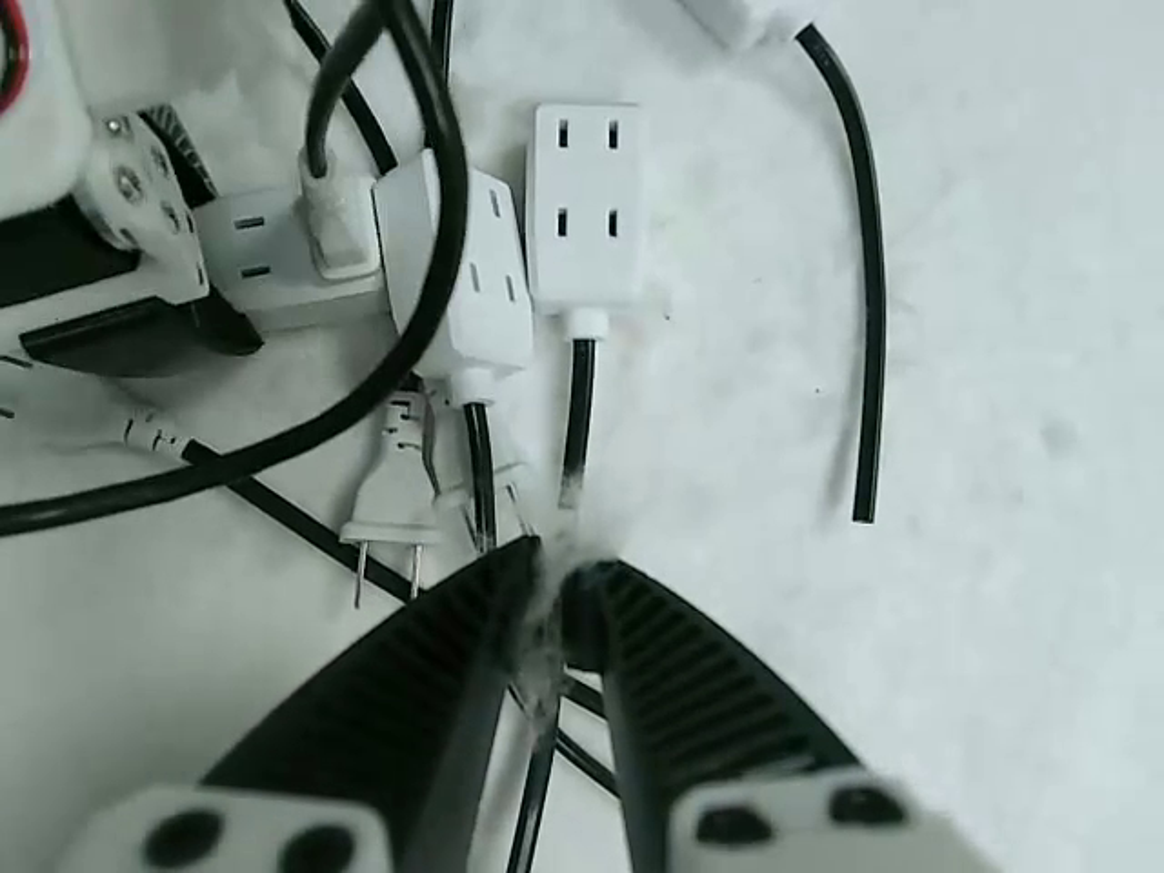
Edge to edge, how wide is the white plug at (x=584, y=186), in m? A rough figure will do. approx. 0.03 m
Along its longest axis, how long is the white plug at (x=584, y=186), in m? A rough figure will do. approx. 0.05 m
